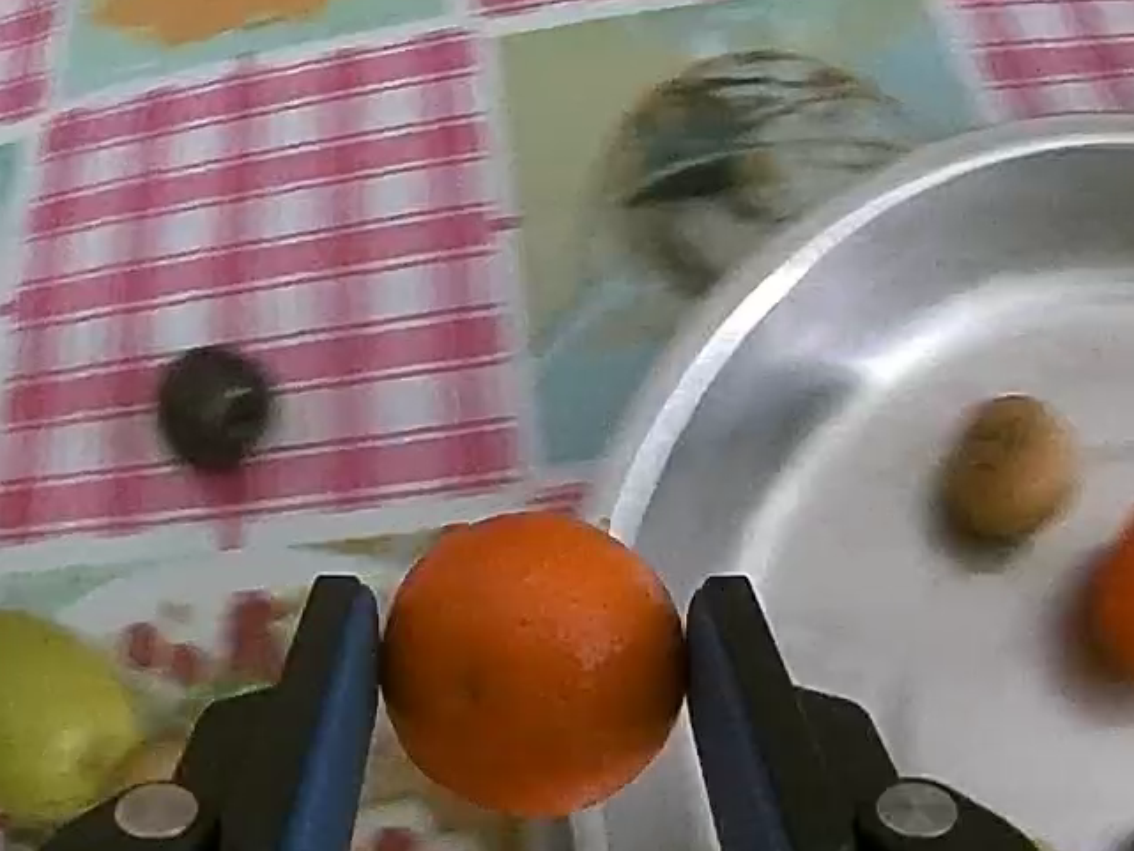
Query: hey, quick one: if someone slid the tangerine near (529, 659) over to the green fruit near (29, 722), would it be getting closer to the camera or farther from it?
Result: Farther
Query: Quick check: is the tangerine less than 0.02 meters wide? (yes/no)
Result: No
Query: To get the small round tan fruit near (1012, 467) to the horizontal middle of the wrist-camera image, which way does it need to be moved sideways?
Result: Left
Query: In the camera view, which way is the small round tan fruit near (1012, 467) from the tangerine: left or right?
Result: Right
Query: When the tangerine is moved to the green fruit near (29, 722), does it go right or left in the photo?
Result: Left
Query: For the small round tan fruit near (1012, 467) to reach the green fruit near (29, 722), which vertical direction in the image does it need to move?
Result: Down
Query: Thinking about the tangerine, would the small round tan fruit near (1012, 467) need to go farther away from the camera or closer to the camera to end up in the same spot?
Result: Closer
